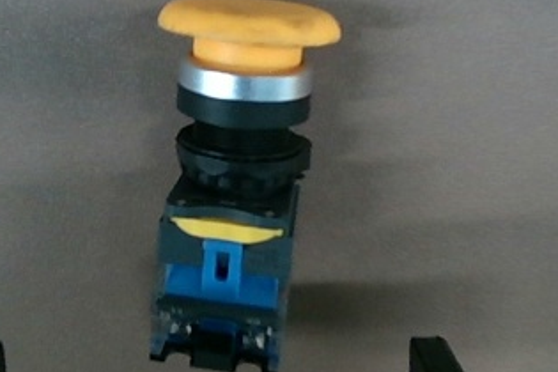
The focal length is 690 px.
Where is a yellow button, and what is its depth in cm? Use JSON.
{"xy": [247, 36], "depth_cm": 13.2}
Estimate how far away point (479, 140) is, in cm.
16.6
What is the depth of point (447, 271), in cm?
17.5
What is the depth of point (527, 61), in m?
0.16
